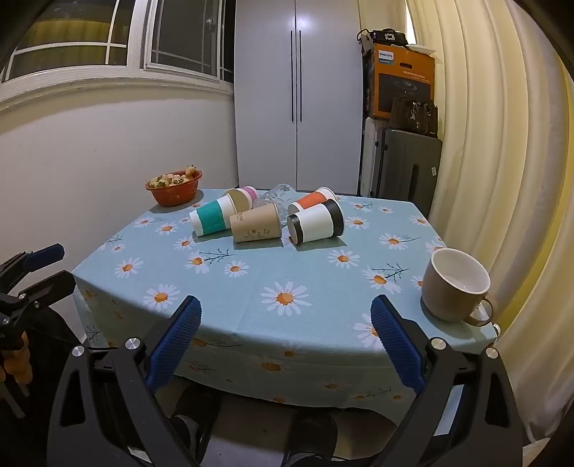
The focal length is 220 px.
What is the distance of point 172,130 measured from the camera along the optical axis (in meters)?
0.951

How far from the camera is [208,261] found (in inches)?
14.47

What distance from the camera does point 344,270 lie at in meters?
0.341

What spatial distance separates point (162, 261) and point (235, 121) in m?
1.593

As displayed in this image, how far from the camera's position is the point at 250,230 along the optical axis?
38.8 cm

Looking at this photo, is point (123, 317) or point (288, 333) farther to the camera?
point (123, 317)

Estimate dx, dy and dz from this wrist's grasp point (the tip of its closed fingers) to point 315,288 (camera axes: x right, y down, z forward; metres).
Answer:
(0.044, 0.034, 0.178)

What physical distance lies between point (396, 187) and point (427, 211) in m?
0.266

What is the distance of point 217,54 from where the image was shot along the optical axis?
1149 millimetres

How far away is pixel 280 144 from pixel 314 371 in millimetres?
1670

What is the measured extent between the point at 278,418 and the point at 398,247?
0.522m

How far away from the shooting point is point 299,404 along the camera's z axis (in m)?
0.338

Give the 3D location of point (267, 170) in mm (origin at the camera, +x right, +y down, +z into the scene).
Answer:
(-142, -566, 1774)

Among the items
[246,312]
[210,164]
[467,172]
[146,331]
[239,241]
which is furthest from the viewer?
[210,164]

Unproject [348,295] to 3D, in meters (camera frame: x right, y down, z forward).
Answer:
(0.089, 0.080, 0.293)

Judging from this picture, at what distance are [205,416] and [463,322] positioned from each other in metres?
0.594

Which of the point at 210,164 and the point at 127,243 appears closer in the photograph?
the point at 127,243

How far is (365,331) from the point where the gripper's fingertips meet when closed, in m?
0.164

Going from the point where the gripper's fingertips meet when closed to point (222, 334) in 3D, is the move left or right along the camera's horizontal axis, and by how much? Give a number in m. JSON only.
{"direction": "left", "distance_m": 0.077}

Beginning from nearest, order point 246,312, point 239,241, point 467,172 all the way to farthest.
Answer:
point 246,312, point 239,241, point 467,172

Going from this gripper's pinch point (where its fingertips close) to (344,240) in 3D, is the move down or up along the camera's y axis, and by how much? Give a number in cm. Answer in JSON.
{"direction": "up", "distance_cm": 3.3}

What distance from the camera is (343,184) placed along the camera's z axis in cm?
171.4

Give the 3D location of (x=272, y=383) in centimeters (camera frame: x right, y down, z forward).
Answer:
(-1.8, 22.7, 29.4)

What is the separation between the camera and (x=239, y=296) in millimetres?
294

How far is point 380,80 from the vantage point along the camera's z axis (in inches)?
40.26

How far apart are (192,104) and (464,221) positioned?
1.639 meters
